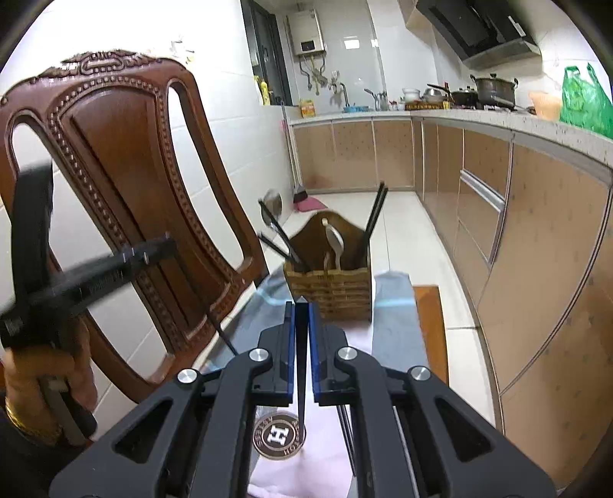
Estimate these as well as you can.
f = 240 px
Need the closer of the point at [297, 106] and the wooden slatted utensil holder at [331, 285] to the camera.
The wooden slatted utensil holder at [331, 285].

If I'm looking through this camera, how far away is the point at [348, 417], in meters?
0.27 meters.

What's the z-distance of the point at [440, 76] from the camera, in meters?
1.48 meters.

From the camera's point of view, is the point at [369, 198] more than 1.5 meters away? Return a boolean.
True

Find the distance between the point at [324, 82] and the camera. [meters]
2.13 meters.

